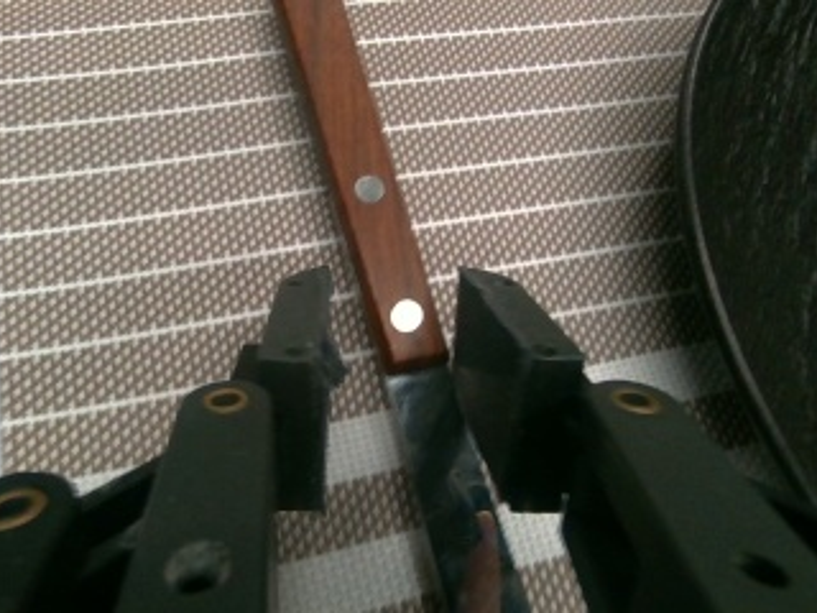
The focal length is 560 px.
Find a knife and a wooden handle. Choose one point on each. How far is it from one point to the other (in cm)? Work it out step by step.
Knife: at (450, 486), depth ≈ 9.1 cm
Wooden handle: at (371, 213), depth ≈ 10.2 cm
Gap across the image ≈ 4.8 cm
Depth gap = 10.2 − 9.1 = 1.1 cm
Distance = √(gap across the image² + depth gap²) = √(4.8² + 1.1²) = 4.9 cm
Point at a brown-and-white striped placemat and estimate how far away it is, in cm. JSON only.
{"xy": [162, 203], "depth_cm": 12.0}
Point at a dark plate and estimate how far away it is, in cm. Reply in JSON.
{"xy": [777, 121], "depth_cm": 12.3}
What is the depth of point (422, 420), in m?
0.095
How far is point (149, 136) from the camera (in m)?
0.125
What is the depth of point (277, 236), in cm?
12.0
